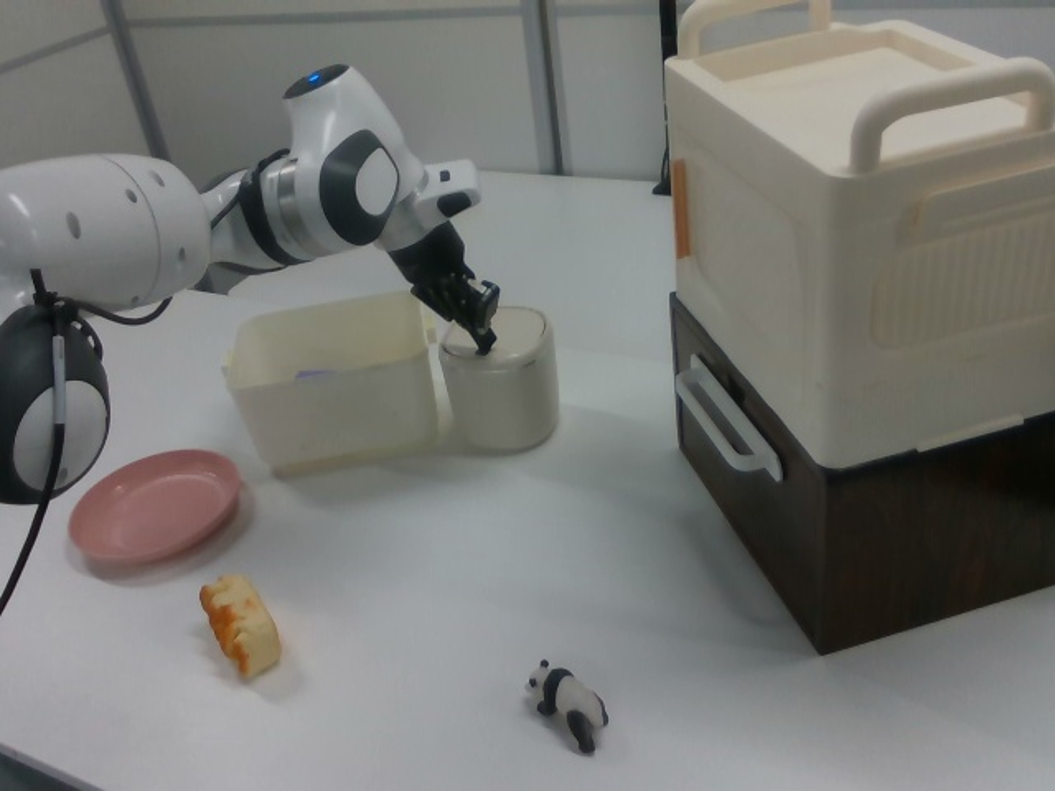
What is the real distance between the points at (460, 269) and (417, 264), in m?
0.048
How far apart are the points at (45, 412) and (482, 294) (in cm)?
55.8
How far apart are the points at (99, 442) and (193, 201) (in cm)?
19.7
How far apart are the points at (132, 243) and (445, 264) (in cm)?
42.3
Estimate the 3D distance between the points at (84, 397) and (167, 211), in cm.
16.1
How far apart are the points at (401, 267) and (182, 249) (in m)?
0.366
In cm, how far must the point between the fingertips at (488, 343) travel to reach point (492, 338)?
1.6
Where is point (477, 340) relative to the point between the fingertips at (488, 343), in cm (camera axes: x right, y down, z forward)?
-1.3, -0.3, -1.5
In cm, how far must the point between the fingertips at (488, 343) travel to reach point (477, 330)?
3.2
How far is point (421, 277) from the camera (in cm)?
104.8
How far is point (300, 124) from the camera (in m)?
0.906
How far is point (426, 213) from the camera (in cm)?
99.6
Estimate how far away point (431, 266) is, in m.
1.038
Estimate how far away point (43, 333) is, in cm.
58.4
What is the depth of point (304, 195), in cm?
87.9
